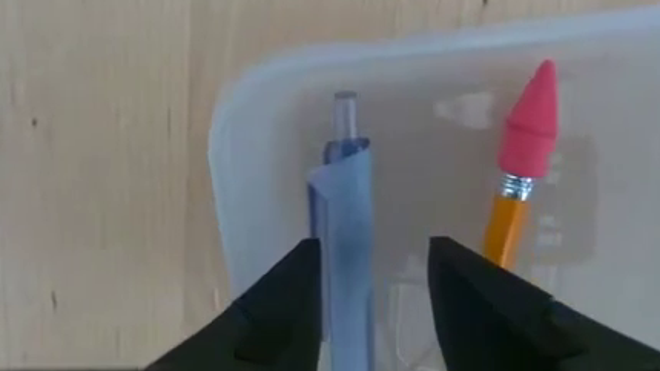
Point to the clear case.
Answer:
(642, 45)

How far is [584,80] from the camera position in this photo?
0.117 metres

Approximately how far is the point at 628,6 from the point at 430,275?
7.8cm

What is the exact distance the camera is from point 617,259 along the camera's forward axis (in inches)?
4.96

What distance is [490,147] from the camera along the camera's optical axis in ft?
0.399

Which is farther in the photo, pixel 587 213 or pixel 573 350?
pixel 587 213

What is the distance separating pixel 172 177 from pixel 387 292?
6.3 cm

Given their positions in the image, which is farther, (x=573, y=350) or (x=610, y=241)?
(x=610, y=241)

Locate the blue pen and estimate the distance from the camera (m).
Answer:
(346, 238), 0.120 m

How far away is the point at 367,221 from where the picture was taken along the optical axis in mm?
123

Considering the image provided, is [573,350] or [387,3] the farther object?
[387,3]

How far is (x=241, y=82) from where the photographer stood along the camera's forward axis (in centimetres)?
12.0

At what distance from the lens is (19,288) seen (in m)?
0.133

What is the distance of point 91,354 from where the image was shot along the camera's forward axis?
0.136 metres

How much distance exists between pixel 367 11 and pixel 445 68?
23 mm

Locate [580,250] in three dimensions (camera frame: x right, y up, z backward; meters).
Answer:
(0.064, -0.017, -0.126)

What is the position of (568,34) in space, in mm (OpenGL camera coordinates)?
(56, 36, -115)

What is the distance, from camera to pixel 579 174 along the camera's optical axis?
12.2cm
